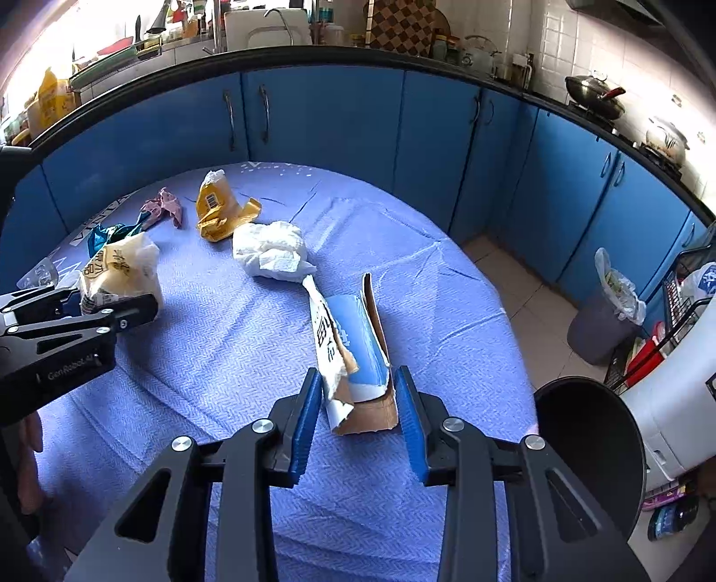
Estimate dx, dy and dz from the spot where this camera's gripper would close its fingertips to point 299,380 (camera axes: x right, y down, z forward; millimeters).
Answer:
(-31, 2, 5)

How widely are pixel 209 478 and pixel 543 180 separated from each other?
1295mm

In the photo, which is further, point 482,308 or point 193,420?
point 482,308

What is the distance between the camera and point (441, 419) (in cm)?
8.2

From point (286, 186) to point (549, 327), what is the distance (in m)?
1.114

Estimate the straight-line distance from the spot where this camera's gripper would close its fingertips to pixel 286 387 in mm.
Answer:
37

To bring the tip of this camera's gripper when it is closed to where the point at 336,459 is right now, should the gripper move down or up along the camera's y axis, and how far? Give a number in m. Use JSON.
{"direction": "down", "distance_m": 0.033}

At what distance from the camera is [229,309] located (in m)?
0.161

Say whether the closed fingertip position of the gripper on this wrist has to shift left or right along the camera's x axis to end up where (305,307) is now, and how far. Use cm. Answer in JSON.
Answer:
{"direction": "left", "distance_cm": 3.3}

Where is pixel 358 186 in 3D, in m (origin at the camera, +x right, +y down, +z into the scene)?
(0.001, -0.125, 0.277)

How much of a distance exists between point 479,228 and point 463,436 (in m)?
1.343

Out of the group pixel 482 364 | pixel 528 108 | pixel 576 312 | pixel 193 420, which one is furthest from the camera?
pixel 576 312

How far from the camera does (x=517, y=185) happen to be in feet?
3.260

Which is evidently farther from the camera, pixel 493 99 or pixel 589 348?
pixel 589 348

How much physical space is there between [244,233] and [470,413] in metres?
0.182

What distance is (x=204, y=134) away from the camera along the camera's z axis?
13.42 inches

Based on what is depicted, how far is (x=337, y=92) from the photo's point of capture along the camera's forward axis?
1.405 feet

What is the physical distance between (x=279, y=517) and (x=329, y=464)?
3.5 cm

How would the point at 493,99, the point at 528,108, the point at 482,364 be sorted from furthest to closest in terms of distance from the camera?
the point at 528,108 → the point at 493,99 → the point at 482,364

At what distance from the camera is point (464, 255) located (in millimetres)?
210

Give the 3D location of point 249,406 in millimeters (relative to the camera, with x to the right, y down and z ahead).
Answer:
(-53, 51, 122)

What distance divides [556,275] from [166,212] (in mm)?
1370

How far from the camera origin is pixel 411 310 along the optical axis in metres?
0.167

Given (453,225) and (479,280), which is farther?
(453,225)

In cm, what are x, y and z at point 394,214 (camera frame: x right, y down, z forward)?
(3.3, -8.1, 24.0)

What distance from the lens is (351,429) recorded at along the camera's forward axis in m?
0.112

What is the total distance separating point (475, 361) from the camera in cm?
14.5
